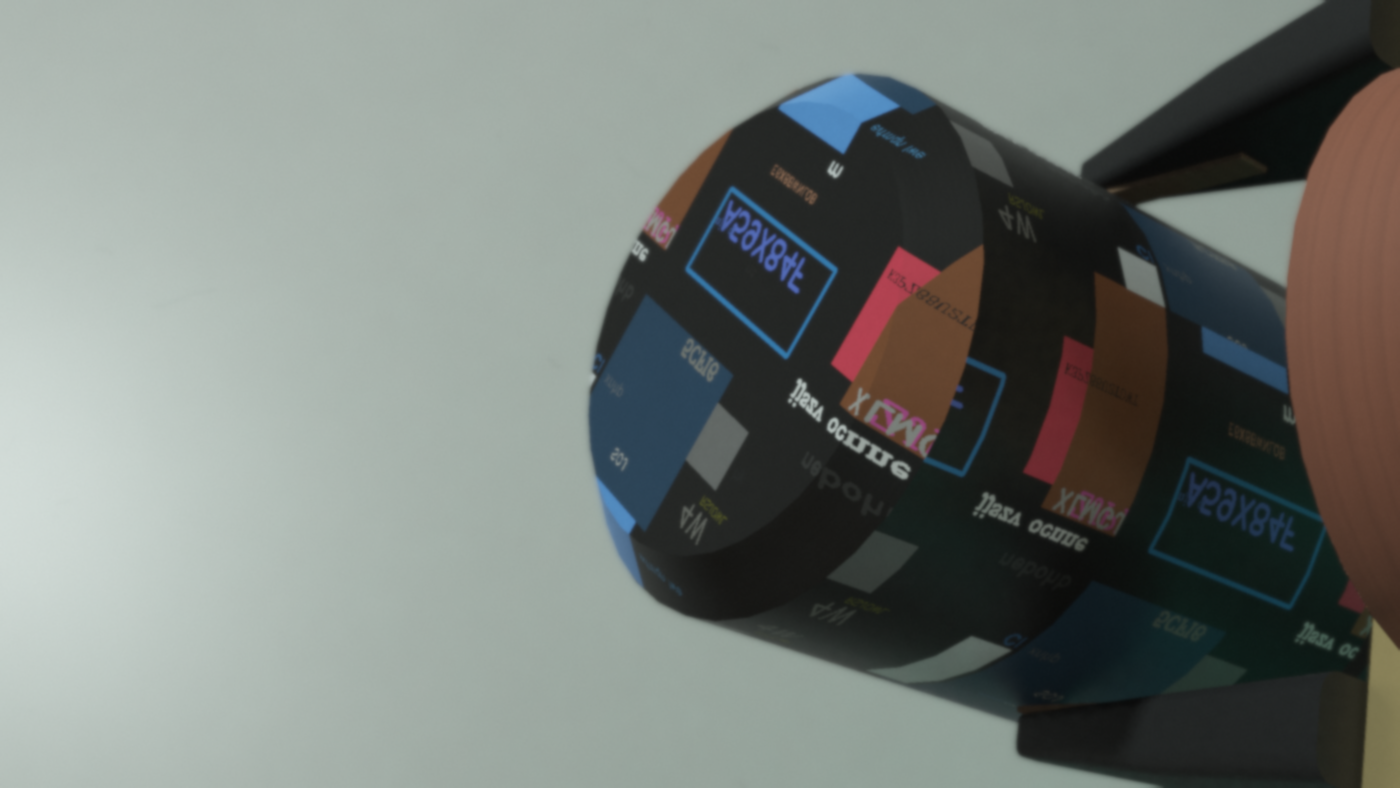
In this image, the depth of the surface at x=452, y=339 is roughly 113.4 centimeters.
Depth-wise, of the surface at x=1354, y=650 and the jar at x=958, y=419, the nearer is the jar at x=958, y=419.
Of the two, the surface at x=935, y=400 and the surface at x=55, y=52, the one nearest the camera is the surface at x=935, y=400.
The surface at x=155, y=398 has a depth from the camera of 111.8 centimeters.
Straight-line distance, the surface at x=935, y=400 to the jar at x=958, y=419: 0.3 centimeters.
